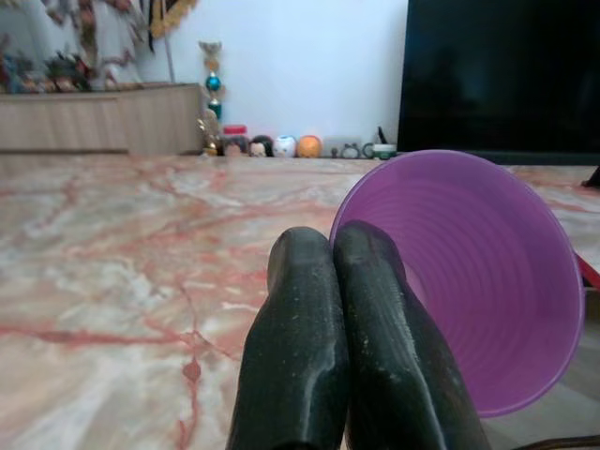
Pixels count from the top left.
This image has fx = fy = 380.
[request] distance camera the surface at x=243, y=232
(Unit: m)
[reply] 0.542 m
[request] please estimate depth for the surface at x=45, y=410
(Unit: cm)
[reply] 26.1 cm
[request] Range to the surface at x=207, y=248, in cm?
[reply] 49.0 cm
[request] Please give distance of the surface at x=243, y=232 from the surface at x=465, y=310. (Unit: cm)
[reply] 42.7 cm
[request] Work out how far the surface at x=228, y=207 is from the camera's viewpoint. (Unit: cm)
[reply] 63.9 cm
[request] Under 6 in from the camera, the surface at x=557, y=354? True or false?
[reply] True
